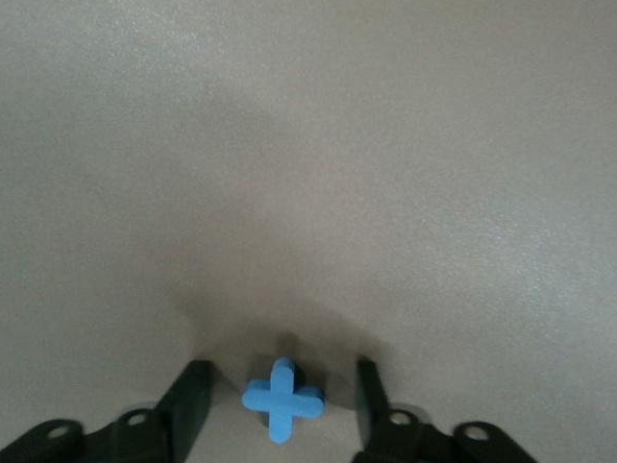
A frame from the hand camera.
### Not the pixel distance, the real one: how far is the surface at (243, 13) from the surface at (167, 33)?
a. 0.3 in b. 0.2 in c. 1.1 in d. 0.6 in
c

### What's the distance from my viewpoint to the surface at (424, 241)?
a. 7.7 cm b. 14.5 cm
b

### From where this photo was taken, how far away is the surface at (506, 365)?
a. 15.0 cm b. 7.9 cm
a

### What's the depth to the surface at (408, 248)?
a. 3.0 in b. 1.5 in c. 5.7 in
c

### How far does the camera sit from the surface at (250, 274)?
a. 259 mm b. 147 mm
b

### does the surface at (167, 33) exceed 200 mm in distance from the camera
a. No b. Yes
a

